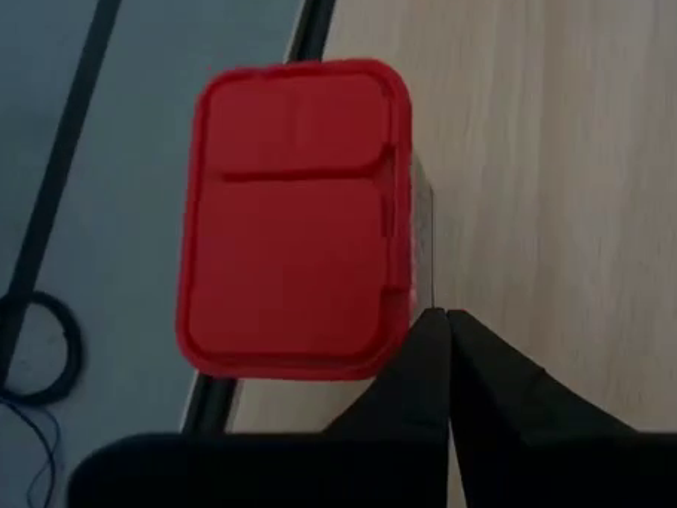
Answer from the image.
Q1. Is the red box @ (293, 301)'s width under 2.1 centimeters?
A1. No

